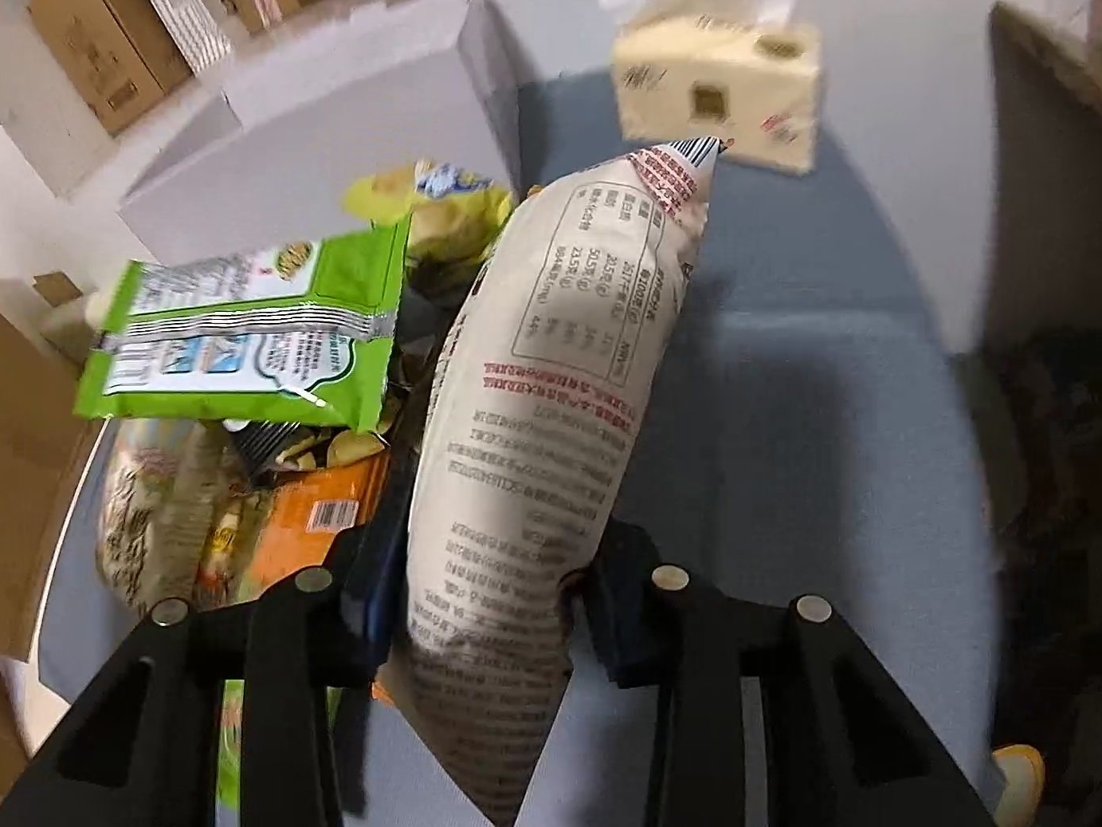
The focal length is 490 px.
Q1. How wide is the large cream-white snack bag @ x=559, y=336, for grasping purposes?
A1. 1.5 inches

Q2. Depth reading at the large green packet @ x=285, y=332?
A2. 6.0 inches

Q3. between the large cream-white snack bag @ x=559, y=336 and the tissue pack @ x=688, y=76 which is further from camera
A3. the tissue pack

